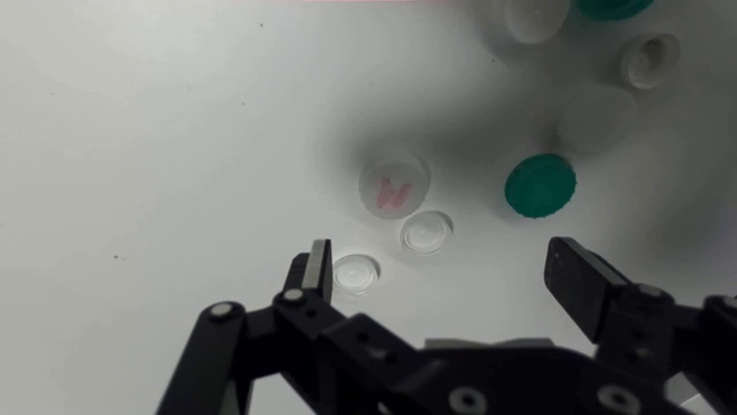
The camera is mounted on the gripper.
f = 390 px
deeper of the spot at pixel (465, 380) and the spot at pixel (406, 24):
spot at pixel (406, 24)
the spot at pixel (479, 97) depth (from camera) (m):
0.206
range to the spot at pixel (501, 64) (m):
0.199
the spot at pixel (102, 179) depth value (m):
0.206
